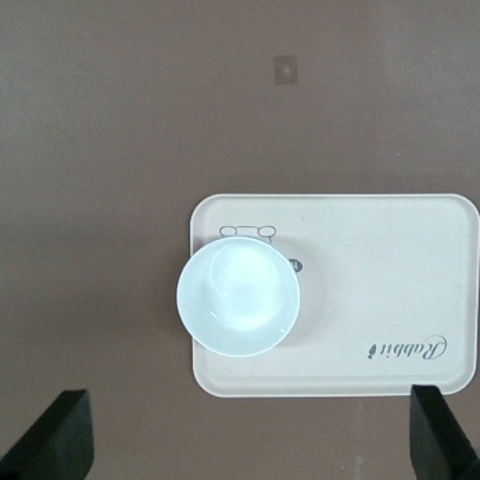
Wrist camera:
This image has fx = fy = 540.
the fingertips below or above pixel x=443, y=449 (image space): above
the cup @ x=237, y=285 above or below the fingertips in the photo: above
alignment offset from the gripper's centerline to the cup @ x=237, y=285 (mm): left 42, down 66
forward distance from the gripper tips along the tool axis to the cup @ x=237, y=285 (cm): 39.0
